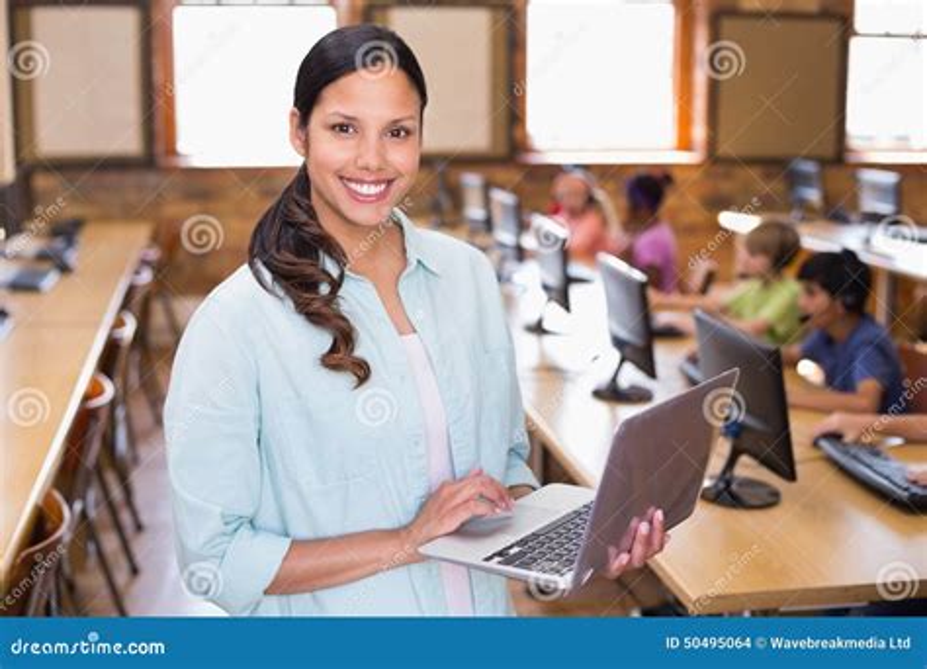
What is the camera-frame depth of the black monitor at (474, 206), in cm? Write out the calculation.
Edges: (472, 172), (476, 234)
Real span across the line of sight: about 33.7 cm
Apparent span = sqrt((476 - 472)^2 + (234 - 172)^2) = 62 px
Focal length: about 1310 px
Distance from the camera = focal length * real span / apparent span = 1310 * 33.7 / 62 = 712.0 cm
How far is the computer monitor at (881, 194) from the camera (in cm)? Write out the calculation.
Edges: (877, 168), (877, 221)
Real span across the line of sight: about 29.2 cm
Apparent span = 221 - 168 = 53 px
Distance from the camera = focal length * real span / apparent span = 1310 * 29.2 / 53 = 721.7 cm
